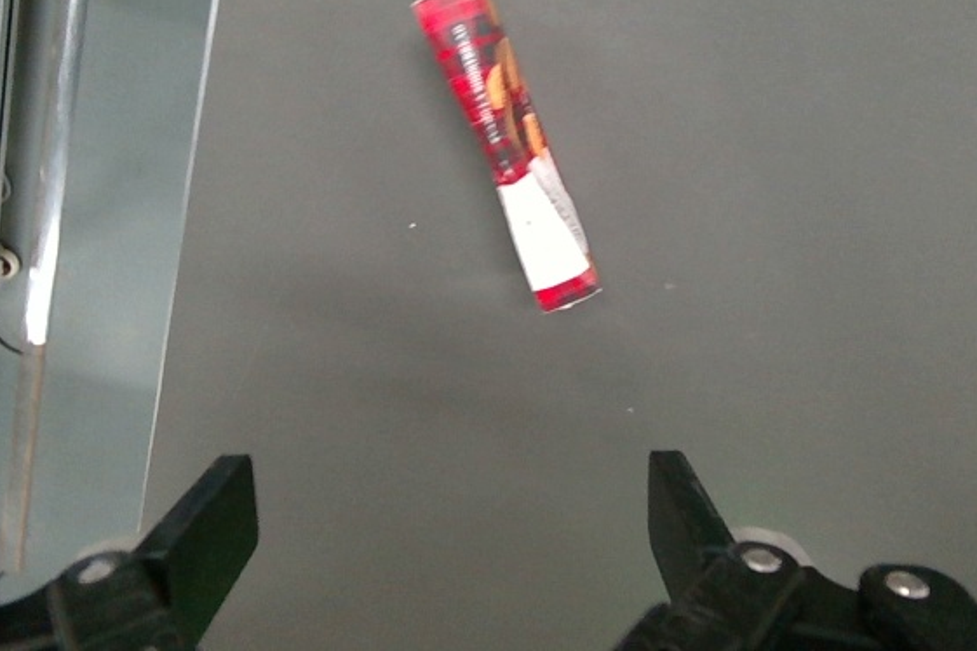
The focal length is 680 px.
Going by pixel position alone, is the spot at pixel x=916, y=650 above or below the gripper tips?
below
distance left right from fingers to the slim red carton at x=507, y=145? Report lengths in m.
0.021 right
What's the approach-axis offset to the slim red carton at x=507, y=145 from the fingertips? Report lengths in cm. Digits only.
26.7
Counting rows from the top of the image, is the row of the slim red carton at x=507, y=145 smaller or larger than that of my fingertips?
smaller
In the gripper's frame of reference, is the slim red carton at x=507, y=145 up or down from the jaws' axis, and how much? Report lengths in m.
0.069 up
